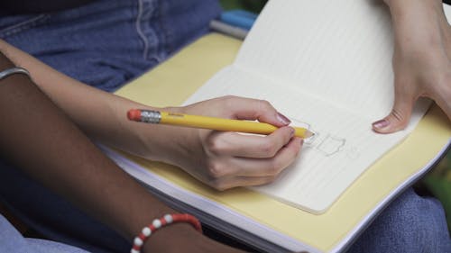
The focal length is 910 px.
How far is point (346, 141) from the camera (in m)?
0.903
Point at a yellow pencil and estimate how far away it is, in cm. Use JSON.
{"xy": [208, 121], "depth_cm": 80.9}
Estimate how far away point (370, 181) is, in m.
0.868
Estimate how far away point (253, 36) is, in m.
1.034
